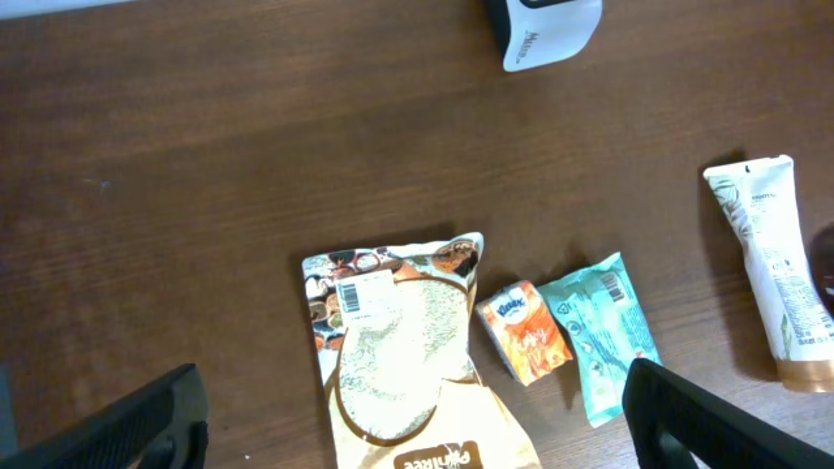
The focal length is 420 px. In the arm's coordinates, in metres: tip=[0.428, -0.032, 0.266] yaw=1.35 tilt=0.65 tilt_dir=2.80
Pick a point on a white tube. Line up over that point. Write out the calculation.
White tube: at (751, 184)
Spot straight below the gripper: (386, 336)
Error right in the picture ≈ 0.341 m
Error up in the picture ≈ 0.141 m
Picture right, in the arm's axes = (cos(yaw), sin(yaw)) = (cos(1.35), sin(1.35)) = (0.219, 0.976)
Picture up, in the arm's axes = (-sin(yaw), cos(yaw)) = (-0.976, 0.219)
Move = error right × picture right + error up × picture up = 0.341 × (0.219, 0.976) + 0.141 × (-0.976, 0.219) = (-0.063, 0.364) m
New position = tip + move = (0.428, -0.032) + (-0.063, 0.364) = (0.365, 0.332) m
Length of the move = √((-0.063)² + 0.364²) = 0.369 m
Already lined up (within 0.02 m)? 0.369 ≥ 0.02, so no
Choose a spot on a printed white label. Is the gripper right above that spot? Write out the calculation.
Printed white label: at (366, 291)
Spot straight below the gripper: (386, 336)
Error right in the picture ≈ -0.017 m
Error up in the picture ≈ 0.036 m
Picture right, in the arm's axes = (cos(yaw), sin(yaw)) = (cos(1.35), sin(1.35)) = (0.219, 0.976)
Picture up, in the arm's axes = (-sin(yaw), cos(yaw)) = (-0.976, 0.219)
Move = error right × picture right + error up × picture up = -0.017 × (0.219, 0.976) + 0.036 × (-0.976, 0.219) = (-0.039, -0.009) m
New position = tip + move = (0.428, -0.032) + (-0.039, -0.009) = (0.389, -0.041) m
Length of the move = √((-0.039)² + (-0.009)²) = 0.040 m
Lined up (within 0.02 m)? 0.040 ≥ 0.02, so no
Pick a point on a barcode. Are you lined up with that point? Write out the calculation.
Barcode: at (609, 279)
Spot straight below the gripper: (386, 336)
Error right in the picture ≈ 0.189 m
Error up in the picture ≈ 0.049 m
Picture right, in the arm's axes = (cos(yaw), sin(yaw)) = (cos(1.35), sin(1.35)) = (0.219, 0.976)
Picture up, in the arm's axes = (-sin(yaw), cos(yaw)) = (-0.976, 0.219)
Move = error right × picture right + error up × picture up = 0.189 × (0.219, 0.976) + 0.049 × (-0.976, 0.219) = (-0.006, 0.195) m
New position = tip + move = (0.428, -0.032) + (-0.006, 0.195) = (0.422, 0.163) m
Length of the move = √((-0.006)² + 0.195²) = 0.195 m
Lined up (within 0.02 m)? 0.195 ≥ 0.02, so no
